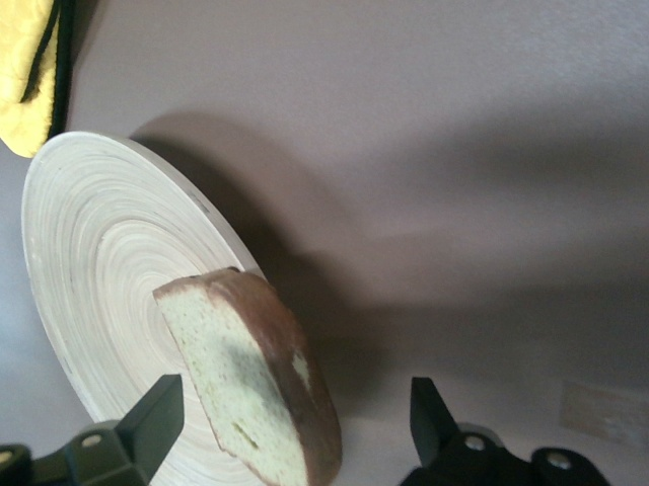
**Relative to the gripper, how far over to the left or right is the plate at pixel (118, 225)?**
left: 5.2 inches

**From the end effector's own viewpoint, up or down to point at the plate?**
up

**depth from camera for the bread**
6.3 inches

**The bread is to the right of the end effector, true?**
no

**How far forward of the tool tip is the plate, along the tool axis?**
4.4 inches

